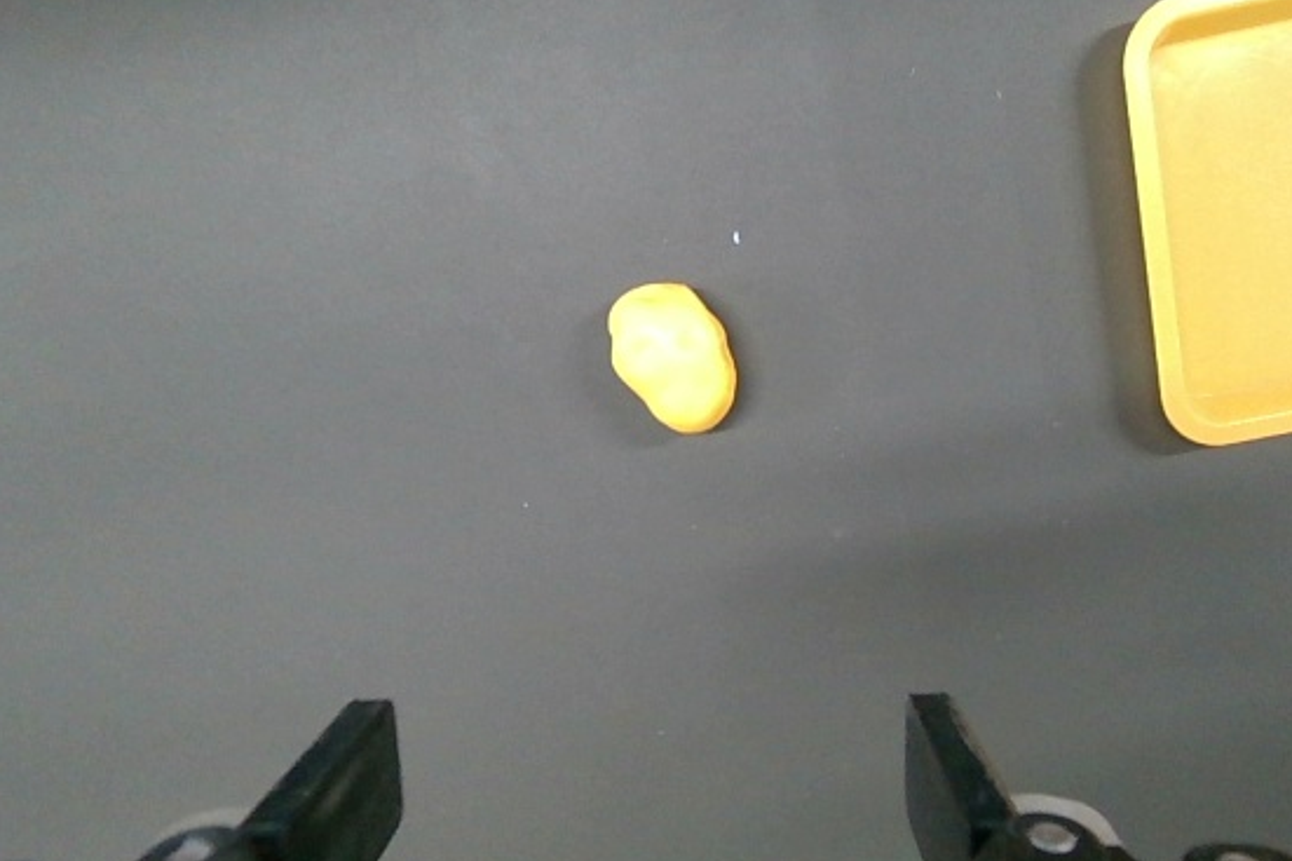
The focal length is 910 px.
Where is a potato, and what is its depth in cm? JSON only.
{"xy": [676, 357], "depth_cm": 51.8}
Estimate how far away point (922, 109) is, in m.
0.55
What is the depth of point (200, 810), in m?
0.65
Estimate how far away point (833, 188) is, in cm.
55.7
